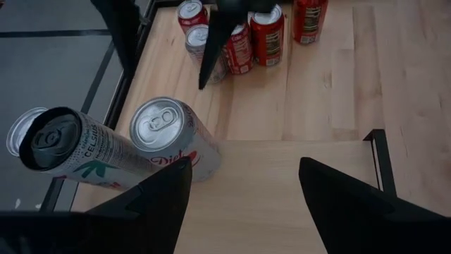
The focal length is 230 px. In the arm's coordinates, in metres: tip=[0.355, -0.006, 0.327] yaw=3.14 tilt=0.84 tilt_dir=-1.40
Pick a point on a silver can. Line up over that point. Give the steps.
Silver can: at (72, 149)
Where the gripper would land: (266, 214)
Error right in the image ≈ -0.132 m
Error up in the image ≈ 0.030 m
Image right, in the arm's axes = (cos(yaw), sin(yaw)) = (cos(3.14), sin(3.14)) = (-1.000, 0.002)
Image up, in the arm's axes = (-sin(yaw), cos(yaw)) = (-0.002, -1.000)
Move = error right × image right + error up × image up = -0.132 × (-1.000, 0.002) + 0.030 × (-0.002, -1.000) = (0.132, -0.030) m
New position = tip + move = (0.355, -0.006) + (0.132, -0.030) = (0.487, -0.036) m
Length of the move = √(0.132² + (-0.030)²) = 0.135 m
Lined up before the move (within 0.02 m)? 0.135 ≥ 0.02, so no
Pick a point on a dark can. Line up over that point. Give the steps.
Dark can: at (192, 10)
Where the gripper would land: (266, 214)
Error right in the image ≈ -0.118 m
Error up in the image ≈ 0.392 m
Image right, in the arm's axes = (cos(yaw), sin(yaw)) = (cos(3.14), sin(3.14)) = (-1.000, 0.002)
Image up, in the arm's axes = (-sin(yaw), cos(yaw)) = (-0.002, -1.000)
Move = error right × image right + error up × image up = -0.118 × (-1.000, 0.002) + 0.392 × (-0.002, -1.000) = (0.117, -0.392) m
New position = tip + move = (0.355, -0.006) + (0.117, -0.392) = (0.472, -0.398) m
Length of the move = √(0.117² + (-0.392)²) = 0.409 m
Lined up before the move (within 0.02 m)? 0.409 ≥ 0.02, so no
